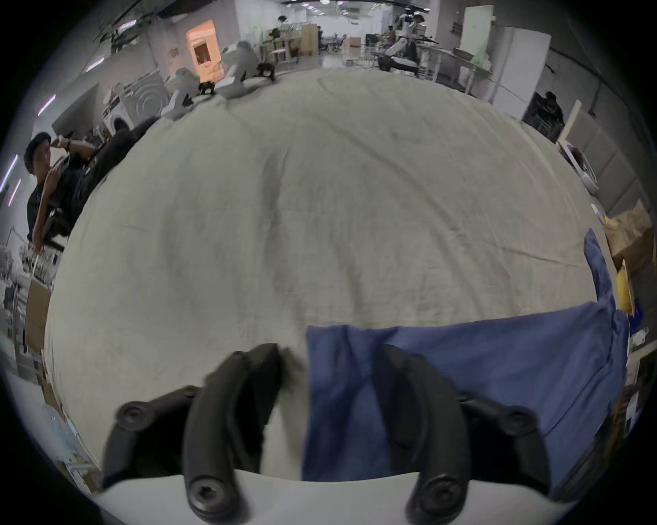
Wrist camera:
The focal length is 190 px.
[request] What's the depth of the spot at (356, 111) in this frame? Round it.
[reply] roughly 26 centimetres
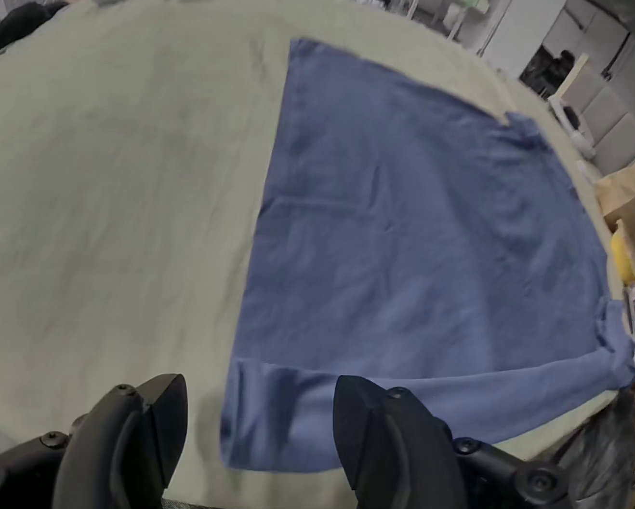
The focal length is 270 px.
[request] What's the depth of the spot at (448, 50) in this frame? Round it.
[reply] roughly 59 centimetres
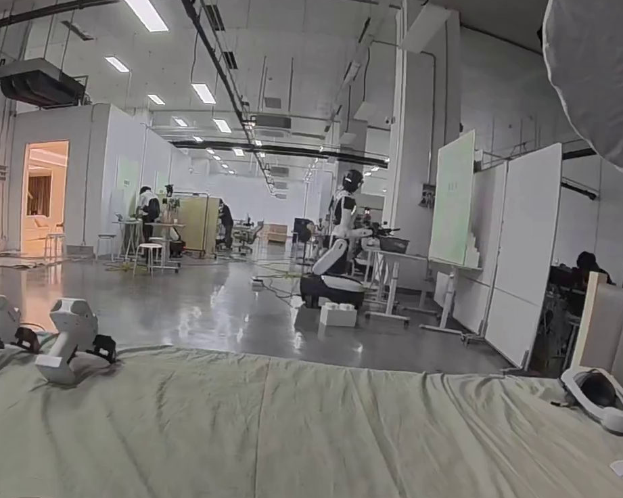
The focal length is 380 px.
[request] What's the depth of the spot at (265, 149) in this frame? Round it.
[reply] roughly 717 centimetres
